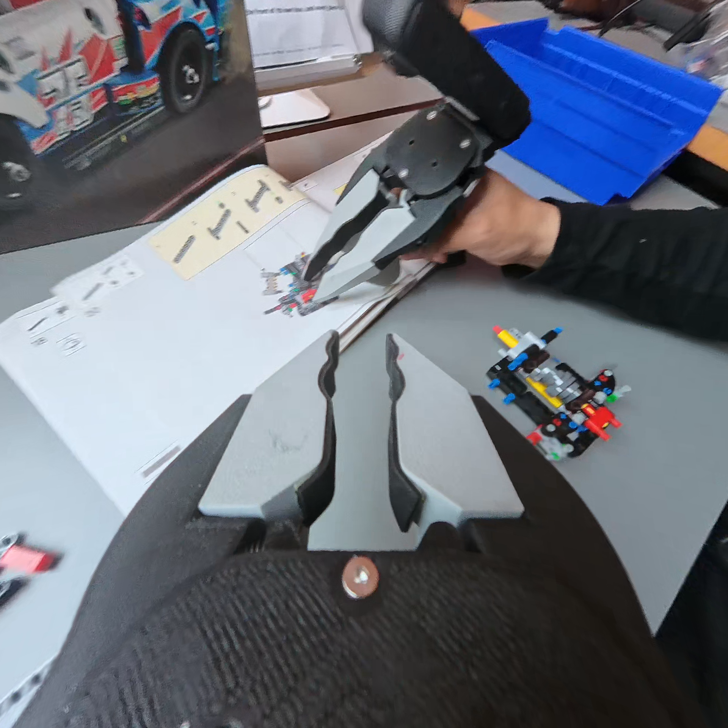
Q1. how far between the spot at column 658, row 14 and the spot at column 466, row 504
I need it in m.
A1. Close to 1.18 meters.

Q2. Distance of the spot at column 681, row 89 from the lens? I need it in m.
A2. Around 0.43 meters.

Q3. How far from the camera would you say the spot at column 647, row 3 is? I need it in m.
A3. I'd say 0.68 meters.

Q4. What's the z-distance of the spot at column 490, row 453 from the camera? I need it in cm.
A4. Maybe 8 centimeters.

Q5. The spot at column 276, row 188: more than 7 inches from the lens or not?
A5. yep

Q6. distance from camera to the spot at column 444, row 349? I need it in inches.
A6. Roughly 11 inches.

